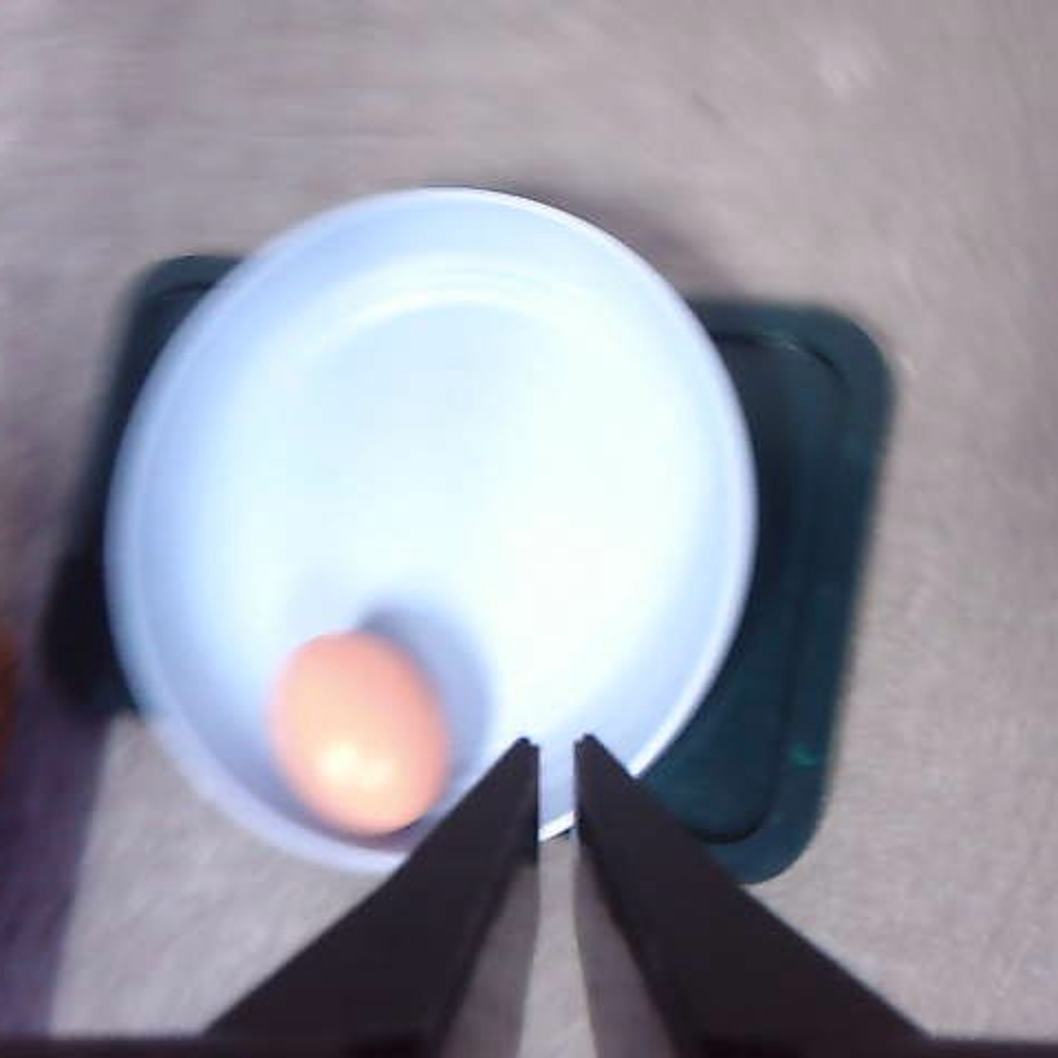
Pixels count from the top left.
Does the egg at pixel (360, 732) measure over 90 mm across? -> nope
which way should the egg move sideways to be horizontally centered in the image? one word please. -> right
